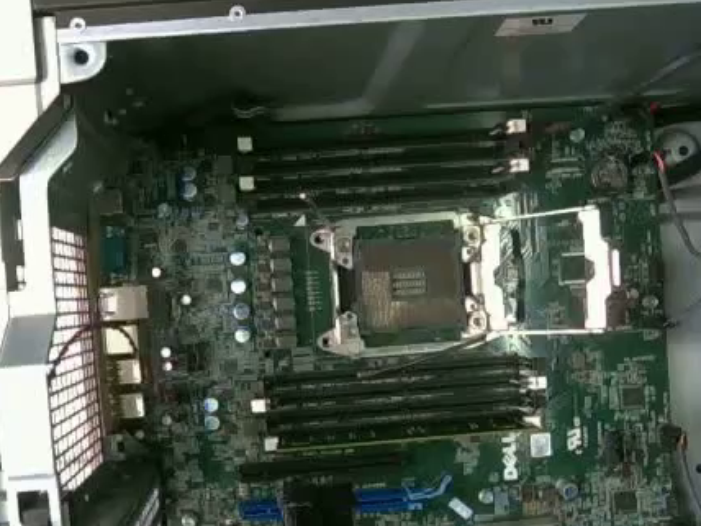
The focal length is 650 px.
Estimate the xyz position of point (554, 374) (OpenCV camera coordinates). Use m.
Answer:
(0.112, 0.062, 0.367)

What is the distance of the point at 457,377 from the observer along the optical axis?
0.358 metres

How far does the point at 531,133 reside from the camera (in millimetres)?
361

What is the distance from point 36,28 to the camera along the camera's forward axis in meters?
0.196

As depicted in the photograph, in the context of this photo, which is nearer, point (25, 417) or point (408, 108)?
point (25, 417)

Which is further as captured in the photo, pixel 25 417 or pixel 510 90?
pixel 510 90

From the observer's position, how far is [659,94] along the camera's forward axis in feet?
1.235

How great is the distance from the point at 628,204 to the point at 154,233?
0.858ft

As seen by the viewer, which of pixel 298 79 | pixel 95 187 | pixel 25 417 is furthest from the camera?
pixel 298 79

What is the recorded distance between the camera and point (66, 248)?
0.866 ft

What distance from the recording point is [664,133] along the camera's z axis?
1.304 ft

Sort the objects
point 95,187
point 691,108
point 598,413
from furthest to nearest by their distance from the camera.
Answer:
1. point 691,108
2. point 598,413
3. point 95,187

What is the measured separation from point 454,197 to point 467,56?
0.303 feet

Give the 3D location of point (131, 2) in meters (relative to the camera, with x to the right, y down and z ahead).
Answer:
(-0.068, -0.081, 0.200)

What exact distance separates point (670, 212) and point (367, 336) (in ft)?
0.607

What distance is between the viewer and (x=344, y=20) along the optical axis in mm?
209

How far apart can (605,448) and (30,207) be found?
0.321 meters

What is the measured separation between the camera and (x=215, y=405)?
0.335 metres

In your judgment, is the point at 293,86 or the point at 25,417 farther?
the point at 293,86

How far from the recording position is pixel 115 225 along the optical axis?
0.336 m

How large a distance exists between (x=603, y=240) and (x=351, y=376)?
0.467 feet

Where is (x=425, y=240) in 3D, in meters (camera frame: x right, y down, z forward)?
(0.040, -0.012, 0.360)

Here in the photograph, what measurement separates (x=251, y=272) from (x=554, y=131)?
0.599 ft
